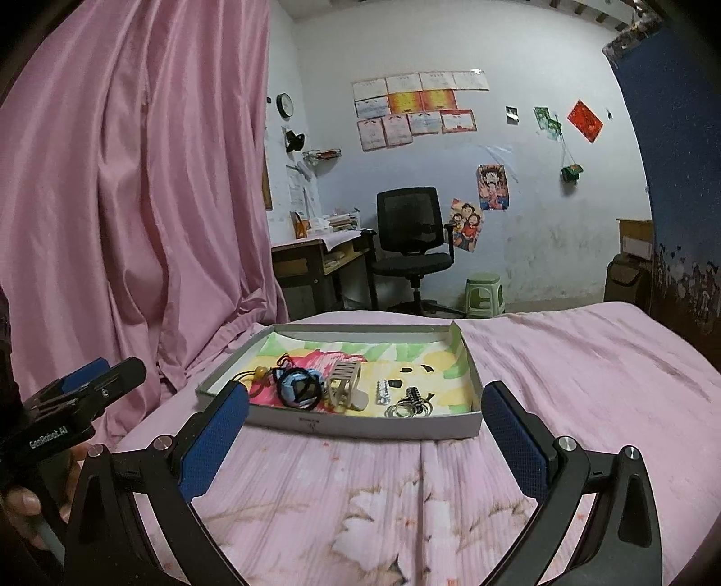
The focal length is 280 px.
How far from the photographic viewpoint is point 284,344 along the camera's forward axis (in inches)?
19.08

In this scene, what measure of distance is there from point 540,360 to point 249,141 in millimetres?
1197

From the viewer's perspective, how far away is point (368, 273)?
6.957 feet

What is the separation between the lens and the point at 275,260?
3.561 feet

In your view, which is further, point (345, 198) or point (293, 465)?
point (345, 198)

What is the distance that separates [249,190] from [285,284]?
41.1cm

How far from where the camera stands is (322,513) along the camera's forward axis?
6.70 inches

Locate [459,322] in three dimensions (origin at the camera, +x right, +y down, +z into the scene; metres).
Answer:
(0.217, 0.041, 0.596)

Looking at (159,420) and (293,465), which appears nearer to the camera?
(293,465)

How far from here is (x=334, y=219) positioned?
1.738 metres

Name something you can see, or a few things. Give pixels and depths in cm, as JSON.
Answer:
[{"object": "shallow box", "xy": [469, 361], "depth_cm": 34.4}, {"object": "pink bed cover", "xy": [586, 383], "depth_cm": 26.5}]

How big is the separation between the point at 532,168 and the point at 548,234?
0.541 meters

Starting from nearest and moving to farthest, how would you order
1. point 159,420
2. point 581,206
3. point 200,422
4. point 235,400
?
point 200,422
point 235,400
point 159,420
point 581,206

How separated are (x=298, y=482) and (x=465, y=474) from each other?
0.146 metres

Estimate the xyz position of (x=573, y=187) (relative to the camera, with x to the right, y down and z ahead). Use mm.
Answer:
(1720, -952, 1623)

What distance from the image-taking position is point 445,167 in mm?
1851

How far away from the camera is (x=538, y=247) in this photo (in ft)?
6.074

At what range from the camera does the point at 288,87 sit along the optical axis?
156.6 cm
